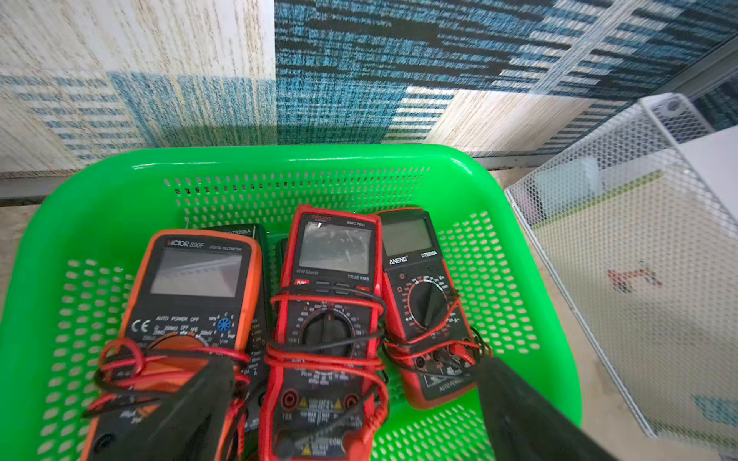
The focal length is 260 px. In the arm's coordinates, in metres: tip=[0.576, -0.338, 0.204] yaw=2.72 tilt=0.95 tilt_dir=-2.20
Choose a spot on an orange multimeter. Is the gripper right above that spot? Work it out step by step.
Orange multimeter: pixel (198, 279)
Where the gripper would land: (326, 365)
Offset right in the image: about -0.087 m
Offset up in the image: about 0.049 m
Image right, in the arm's axes = (cos(yaw), sin(yaw)) = (cos(2.72), sin(2.72)) = (-0.912, 0.409)
Image up, in the arm's axes = (-sin(yaw), cos(yaw)) = (-0.409, -0.912)
Move = offset right * image right + offset up * image up = -0.087 * (-0.912, 0.409) + 0.049 * (-0.409, -0.912) = (0.059, -0.080) m
Goal = tip + move = (0.576, -0.338) + (0.059, -0.080) = (0.635, -0.418) m
Distance to move = sqrt(0.059^2 + (-0.080)^2) = 0.099 m
Lined up (within 0.02 m)? 0.099 >= 0.02, so no
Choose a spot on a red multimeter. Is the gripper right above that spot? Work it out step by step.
Red multimeter: pixel (324, 415)
Where the gripper would land: (326, 365)
Offset right in the image: about 0.002 m
Offset up in the image: about -0.026 m
Image right, in the arm's axes = (cos(yaw), sin(yaw)) = (cos(2.72), sin(2.72)) = (-0.912, 0.409)
Image up, in the arm's axes = (-sin(yaw), cos(yaw)) = (-0.409, -0.912)
Move = offset right * image right + offset up * image up = 0.002 * (-0.912, 0.409) + (-0.026) * (-0.409, -0.912) = (0.009, 0.025) m
Goal = tip + move = (0.576, -0.338) + (0.009, 0.025) = (0.585, -0.313) m
Distance to move = sqrt(0.009^2 + 0.025^2) = 0.027 m
Lined up (within 0.02 m)? 0.027 >= 0.02, so no
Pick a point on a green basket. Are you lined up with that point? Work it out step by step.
Green basket: pixel (142, 193)
Where the gripper would land: (326, 365)
Offset right in the image: about -0.139 m
Offset up in the image: about 0.107 m
Image right, in the arm's axes = (cos(yaw), sin(yaw)) = (cos(2.72), sin(2.72)) = (-0.912, 0.409)
Image up, in the arm's axes = (-sin(yaw), cos(yaw)) = (-0.409, -0.912)
Move = offset right * image right + offset up * image up = -0.139 * (-0.912, 0.409) + 0.107 * (-0.409, -0.912) = (0.083, -0.154) m
Goal = tip + move = (0.576, -0.338) + (0.083, -0.154) = (0.659, -0.492) m
Distance to move = sqrt(0.083^2 + (-0.154)^2) = 0.175 m
Lined up (within 0.02 m)? 0.175 >= 0.02, so no
